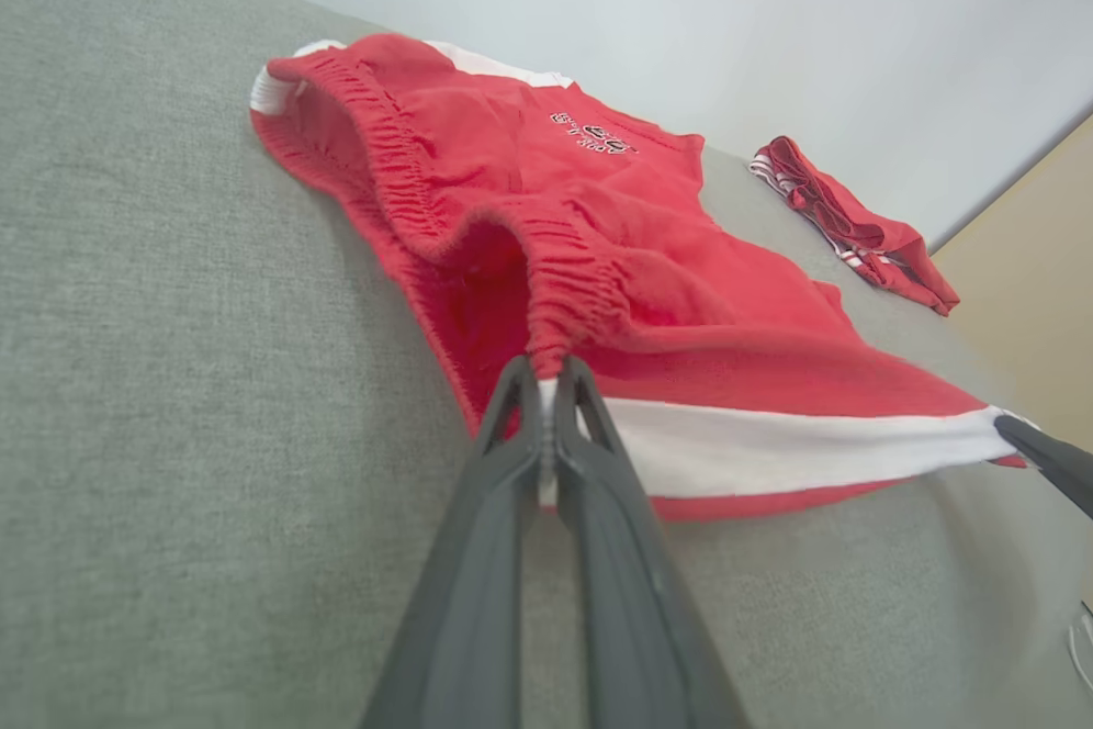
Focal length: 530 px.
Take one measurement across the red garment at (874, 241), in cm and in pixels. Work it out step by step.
True size ~ 25.6 cm
Edges: (760, 150), (955, 307)
Size in the image = sqrt((955 - 760)**2 + (307 - 150)**2) = 250 px
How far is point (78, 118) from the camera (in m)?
0.165
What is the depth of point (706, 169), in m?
0.449
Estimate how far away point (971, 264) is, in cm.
105.4
